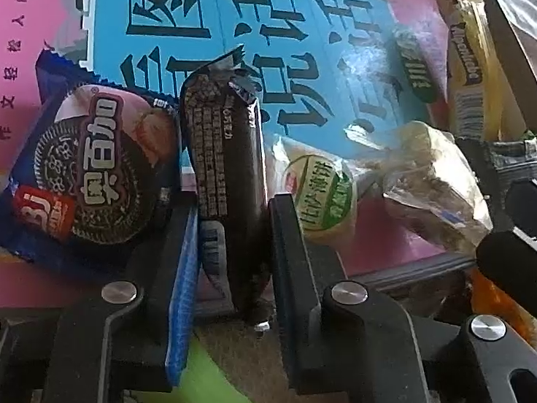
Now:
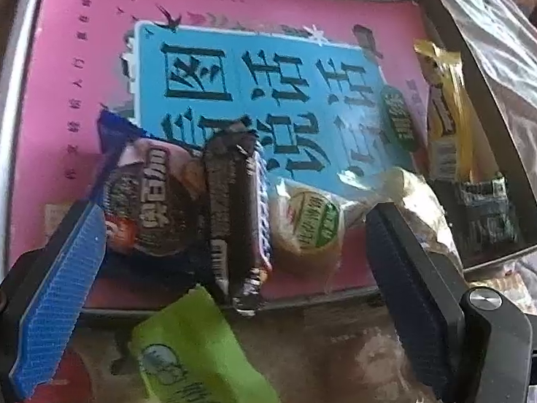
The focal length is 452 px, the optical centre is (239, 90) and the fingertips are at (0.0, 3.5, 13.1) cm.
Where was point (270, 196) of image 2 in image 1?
[266, 160]
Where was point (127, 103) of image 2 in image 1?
[78, 42]
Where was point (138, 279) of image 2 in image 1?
[81, 276]
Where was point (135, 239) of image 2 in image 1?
[73, 221]
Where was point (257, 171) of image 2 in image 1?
[257, 123]
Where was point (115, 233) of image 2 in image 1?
[47, 212]
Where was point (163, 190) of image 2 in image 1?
[111, 153]
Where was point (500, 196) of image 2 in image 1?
[532, 158]
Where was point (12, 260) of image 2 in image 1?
out of view
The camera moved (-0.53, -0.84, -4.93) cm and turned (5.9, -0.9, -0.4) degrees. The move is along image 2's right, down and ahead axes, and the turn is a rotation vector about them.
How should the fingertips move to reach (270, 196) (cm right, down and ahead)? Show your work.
In image 1: (266, 160)
Lens distortion: too large to triangulate
Depth by eye ≈ 19.5 cm
Right of the camera = (x - centre x) × depth / focal length = (270 - 239) × 19.5 / 452 = 1.3 cm
Down from the camera = (y - centre y) × depth / focal length = (196 - 90) × 19.5 / 452 = 4.6 cm
From the fingertips = (right, down, depth) - fingertips = (1.3, 4.6, 19.5) - (0.0, 3.5, 13.1) = (1.3, 1.1, 6.4) cm
Between the fingers? no
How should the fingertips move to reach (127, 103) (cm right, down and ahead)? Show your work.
In image 1: (78, 42)
Lens distortion: too large to triangulate
Depth by eye ≈ 22.9 cm
Right of the camera = (x - centre x) × depth / focal length = (127 - 239) × 22.9 / 452 = -5.7 cm
Down from the camera = (y - centre y) × depth / focal length = (103 - 90) × 22.9 / 452 = 0.7 cm
From the fingertips = (right, down, depth) - fingertips = (-5.7, 0.7, 22.9) - (0.0, 3.5, 13.1) = (-5.7, -2.8, 9.8) cm
Between the fingers? no
